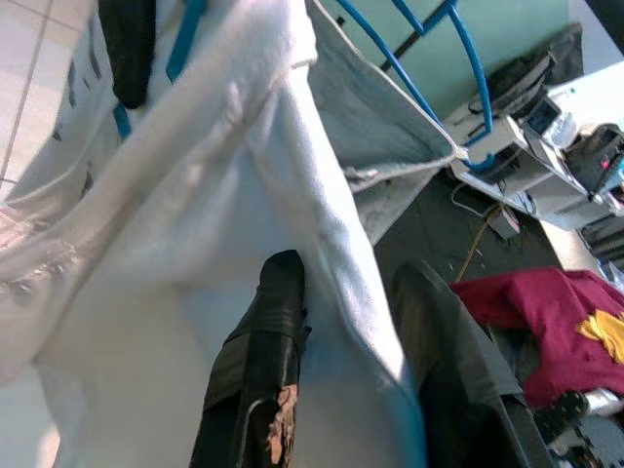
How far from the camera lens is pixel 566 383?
3.069 ft

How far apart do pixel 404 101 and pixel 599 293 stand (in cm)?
118.8

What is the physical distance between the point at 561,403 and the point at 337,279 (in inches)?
41.51

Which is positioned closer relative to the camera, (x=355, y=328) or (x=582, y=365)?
(x=355, y=328)

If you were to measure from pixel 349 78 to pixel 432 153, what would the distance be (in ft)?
0.342

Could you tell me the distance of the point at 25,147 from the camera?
85.2 centimetres

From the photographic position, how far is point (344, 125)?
39.3 centimetres

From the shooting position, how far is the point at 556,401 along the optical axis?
0.897 metres

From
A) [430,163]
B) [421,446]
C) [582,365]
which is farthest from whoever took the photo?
[582,365]

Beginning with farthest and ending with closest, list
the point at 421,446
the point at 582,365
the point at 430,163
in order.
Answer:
the point at 582,365 → the point at 430,163 → the point at 421,446

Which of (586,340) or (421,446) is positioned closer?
(421,446)

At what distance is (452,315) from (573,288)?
1.294m

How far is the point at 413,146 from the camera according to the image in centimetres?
37.8

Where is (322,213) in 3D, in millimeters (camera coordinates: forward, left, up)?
(82, -2, 3)

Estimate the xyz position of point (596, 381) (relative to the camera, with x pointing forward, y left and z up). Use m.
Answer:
(0.945, -0.685, -0.367)

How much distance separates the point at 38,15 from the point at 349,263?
4.198 ft

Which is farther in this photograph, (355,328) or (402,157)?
(402,157)

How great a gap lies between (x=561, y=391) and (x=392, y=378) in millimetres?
1094

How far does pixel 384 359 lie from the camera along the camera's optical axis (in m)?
0.070

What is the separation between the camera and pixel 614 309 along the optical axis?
115.4 centimetres

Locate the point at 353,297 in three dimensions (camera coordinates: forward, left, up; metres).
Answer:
(0.076, -0.008, -0.013)

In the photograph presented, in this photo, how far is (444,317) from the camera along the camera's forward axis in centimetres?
7.0

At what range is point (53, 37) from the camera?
39.17 inches
